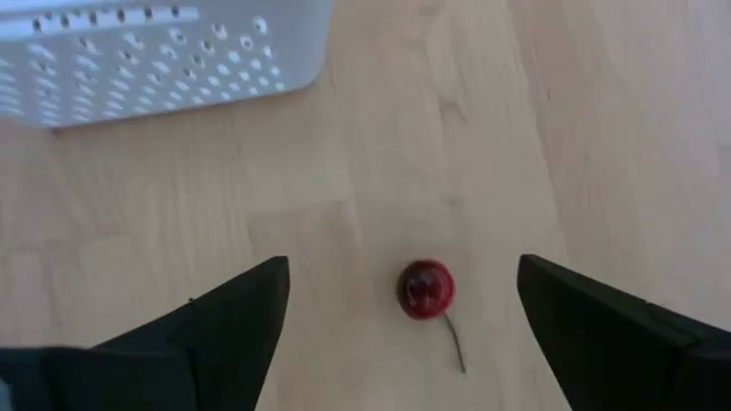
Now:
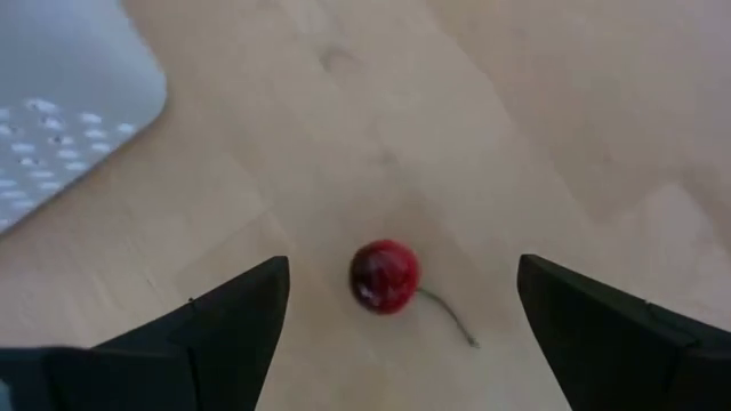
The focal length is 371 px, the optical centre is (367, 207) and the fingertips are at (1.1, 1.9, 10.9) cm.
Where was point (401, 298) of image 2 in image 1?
[431, 311]
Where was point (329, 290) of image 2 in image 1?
[374, 284]
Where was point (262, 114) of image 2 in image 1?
[378, 127]
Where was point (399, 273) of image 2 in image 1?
[439, 290]
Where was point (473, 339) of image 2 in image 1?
[464, 368]
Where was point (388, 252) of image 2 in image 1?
[437, 271]
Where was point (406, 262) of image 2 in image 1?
[446, 283]
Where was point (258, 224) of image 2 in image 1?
[339, 206]
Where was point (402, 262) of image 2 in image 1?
[444, 282]
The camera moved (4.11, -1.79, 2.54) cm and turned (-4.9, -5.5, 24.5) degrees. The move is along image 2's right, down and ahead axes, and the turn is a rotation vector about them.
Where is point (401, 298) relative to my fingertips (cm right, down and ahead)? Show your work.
In image 1: (431, 311)
Lens distortion: small
Corrected for the turn = (431, 311) rotated by (4.9, 5.5, -24.5) degrees = (497, 237)
Parallax in x = 497 - 401 = 96 px
Pixels from centre = 497 - 367 = 130 px
Depth = (focal length · move right - pixels from centre · move ahead) / parallax = (371 · 4.11 - 130 · 2.54) / 96 = (1524.81 - 330.2) / 96 = 1194.61 / 96 = 12.4 cm
Right of the camera = (x - centre x) · depth / focal length = (401 - 367) · 12.4 / 371 = 1.1 cm
Down from the camera = (y - centre y) · depth / focal length = (298 - 207) · 12.4 / 371 = 3.0 cm
From the fingertips = (right, down, depth) - fingertips = (1.1, 3.0, 12.4) - (1.1, 1.9, 10.9) = (0.0, 1.1, 1.5) cm
Would the fingertips close on that exact spot? maybe
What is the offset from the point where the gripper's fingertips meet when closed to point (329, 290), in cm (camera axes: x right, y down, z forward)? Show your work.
In image 1: (374, 284)
Lens distortion: small
Corrected for the turn = (374, 284) rotated by (4.9, 5.5, -24.5) degrees = (433, 236)
Parallax in x = 433 - 329 = 104 px
Pixels from centre = 433 - 367 = 66 px
Depth = (focal length · move right - pixels from centre · move ahead) / parallax = (371 · 4.11 - 66 · 2.54) / 104 = (1524.81 - 167.64) / 104 = 1357.17 / 104 = 13.0 cm
Right of the camera = (x - centre x) · depth / focal length = (329 - 367) · 13.0 / 371 = -1.3 cm
Down from the camera = (y - centre y) · depth / focal length = (290 - 207) · 13.0 / 371 = 2.9 cm
From the fingertips = (right, down, depth) - fingertips = (-1.3, 2.9, 13.0) - (1.1, 1.9, 10.9) = (-2.4, 1.0, 2.1) cm
Would the fingertips close on that exact spot? no
